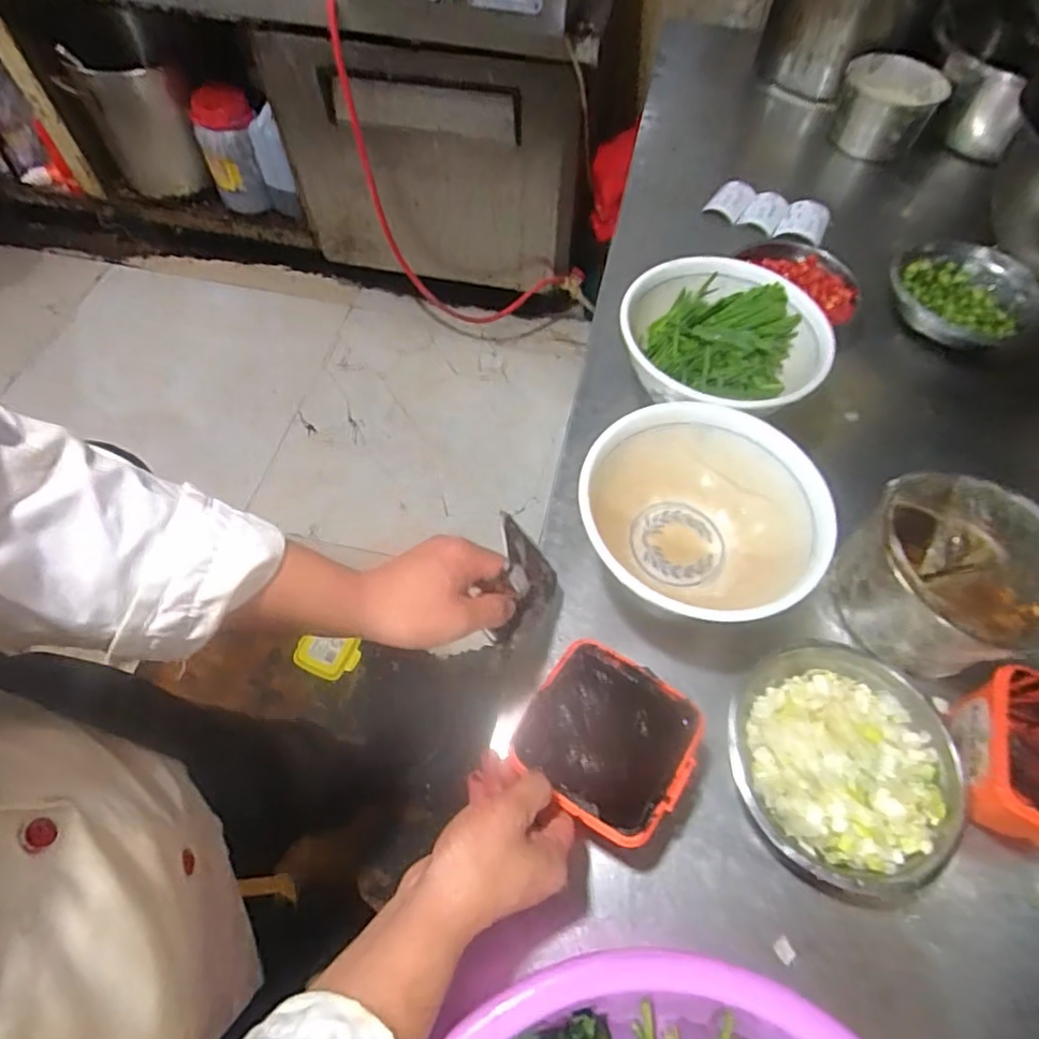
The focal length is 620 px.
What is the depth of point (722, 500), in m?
0.512
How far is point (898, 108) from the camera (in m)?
0.933
